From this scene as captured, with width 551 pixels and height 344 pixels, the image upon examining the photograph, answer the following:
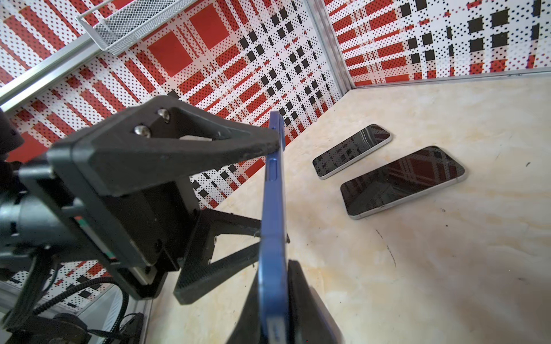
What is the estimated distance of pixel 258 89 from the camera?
0.57 m

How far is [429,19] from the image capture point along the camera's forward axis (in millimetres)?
389

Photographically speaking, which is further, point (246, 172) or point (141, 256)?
point (246, 172)

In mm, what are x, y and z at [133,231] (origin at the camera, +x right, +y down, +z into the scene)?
(-72, 30, 95)

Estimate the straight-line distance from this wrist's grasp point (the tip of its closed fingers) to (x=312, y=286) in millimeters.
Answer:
175

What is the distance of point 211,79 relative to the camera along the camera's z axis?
51.2 cm

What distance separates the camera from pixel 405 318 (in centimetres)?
17.4

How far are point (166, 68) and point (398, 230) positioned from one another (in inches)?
22.18

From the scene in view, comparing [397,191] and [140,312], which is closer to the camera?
[397,191]

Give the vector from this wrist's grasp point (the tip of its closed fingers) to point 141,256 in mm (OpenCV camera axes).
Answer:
(-71, -7, 6)

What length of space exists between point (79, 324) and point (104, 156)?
1.136 ft

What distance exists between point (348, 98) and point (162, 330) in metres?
0.65

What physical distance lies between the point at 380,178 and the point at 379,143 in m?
0.08

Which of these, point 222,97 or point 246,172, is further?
point 246,172

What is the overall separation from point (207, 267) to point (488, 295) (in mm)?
224

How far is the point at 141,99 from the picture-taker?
46.3 centimetres

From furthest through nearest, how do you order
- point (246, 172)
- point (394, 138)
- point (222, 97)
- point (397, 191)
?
point (246, 172) → point (222, 97) → point (394, 138) → point (397, 191)

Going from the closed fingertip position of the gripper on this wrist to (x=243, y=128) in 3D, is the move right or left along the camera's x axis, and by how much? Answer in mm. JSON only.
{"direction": "left", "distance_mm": 19}

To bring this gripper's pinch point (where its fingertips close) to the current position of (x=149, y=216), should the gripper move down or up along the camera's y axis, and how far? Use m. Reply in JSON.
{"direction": "up", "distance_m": 0.025}

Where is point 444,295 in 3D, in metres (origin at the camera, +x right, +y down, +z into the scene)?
(0.146, 0.107, 0.171)

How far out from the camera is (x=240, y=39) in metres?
0.51

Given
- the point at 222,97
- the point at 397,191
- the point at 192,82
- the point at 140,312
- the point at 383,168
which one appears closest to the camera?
the point at 397,191

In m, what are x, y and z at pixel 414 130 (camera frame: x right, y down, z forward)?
(0.234, -0.061, 0.334)

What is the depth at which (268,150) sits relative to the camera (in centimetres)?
9.8

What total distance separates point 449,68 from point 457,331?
1.562ft

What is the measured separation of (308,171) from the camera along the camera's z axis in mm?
419

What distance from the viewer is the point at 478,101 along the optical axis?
303 millimetres
